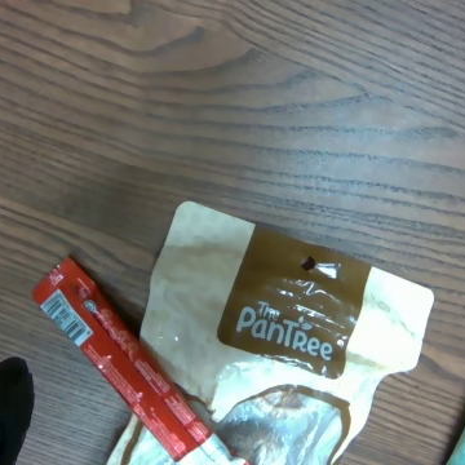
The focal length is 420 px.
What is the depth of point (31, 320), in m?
0.241
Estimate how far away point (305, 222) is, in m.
0.235
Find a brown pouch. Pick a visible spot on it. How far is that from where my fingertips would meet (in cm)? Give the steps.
Where the fingertips would meet: at (242, 382), depth ≈ 9.5 cm
Brown pouch: at (299, 317), depth ≈ 22.1 cm
Forward = object depth - fingertip depth = 22.1 - 9.5 = 12.6 cm
Right of the fingertips ≈ 2.8 cm
Down from the fingertips ≈ 1.0 cm
Straight-line distance = √(forward² + right² + down²) = √(12.6² + 2.8² + 1.0²) = 12.9 cm
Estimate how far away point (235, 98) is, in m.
0.223
